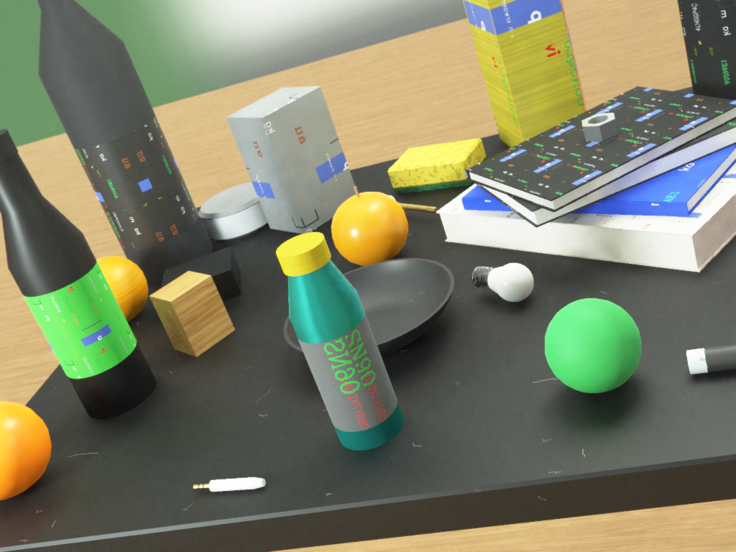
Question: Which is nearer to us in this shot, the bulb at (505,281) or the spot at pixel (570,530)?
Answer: The bulb at (505,281) sits closer.

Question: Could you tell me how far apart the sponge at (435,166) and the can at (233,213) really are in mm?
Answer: It's about 224 mm.

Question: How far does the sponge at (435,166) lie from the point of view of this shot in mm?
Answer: The depth is 923 mm.

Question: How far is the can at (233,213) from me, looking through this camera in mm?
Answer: Depth: 978 mm.

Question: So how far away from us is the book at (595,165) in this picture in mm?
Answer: Looks like 694 mm.

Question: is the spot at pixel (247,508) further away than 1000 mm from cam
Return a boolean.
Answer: False

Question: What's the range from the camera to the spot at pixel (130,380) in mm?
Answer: It's 723 mm away.

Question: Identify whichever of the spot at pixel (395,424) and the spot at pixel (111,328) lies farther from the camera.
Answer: I think the spot at pixel (111,328).

